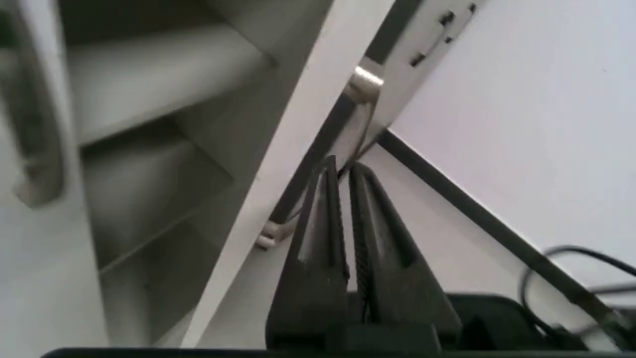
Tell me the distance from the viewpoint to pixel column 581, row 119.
Roughly 801 millimetres.
